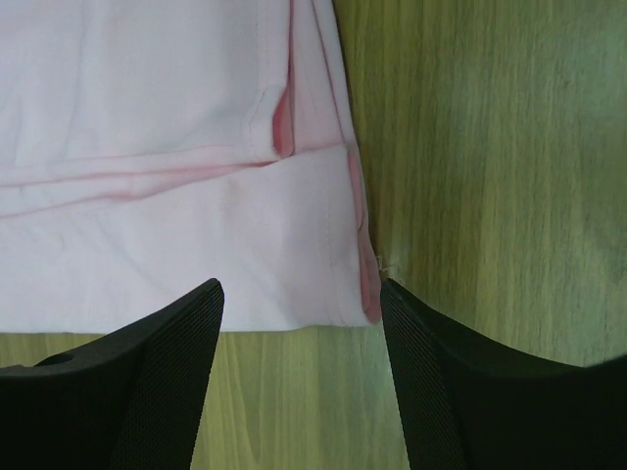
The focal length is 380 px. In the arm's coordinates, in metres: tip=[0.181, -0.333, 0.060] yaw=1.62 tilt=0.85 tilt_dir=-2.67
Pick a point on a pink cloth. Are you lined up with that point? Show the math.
Pink cloth: pixel (179, 154)
Spot straight below the gripper: (326, 275)
Gap right in the image ≈ -0.090 m
Gap up in the image ≈ 0.059 m
Image right, in the arm's axes = (cos(yaw), sin(yaw)) = (cos(1.62), sin(1.62)) = (-0.049, 0.999)
Image up, in the arm's axes = (-sin(yaw), cos(yaw)) = (-0.999, -0.049)
Move = gap right × image right + gap up × image up = -0.090 × (-0.049, 0.999) + 0.059 × (-0.999, -0.049) = (-0.055, -0.093) m
Target = tip + move = (0.181, -0.333) + (-0.055, -0.093) = (0.126, -0.426) m
Distance to move = √((-0.055)² + (-0.093)²) = 0.108 m
Lined up (within 0.02 m)? 0.108 ≥ 0.02, so no
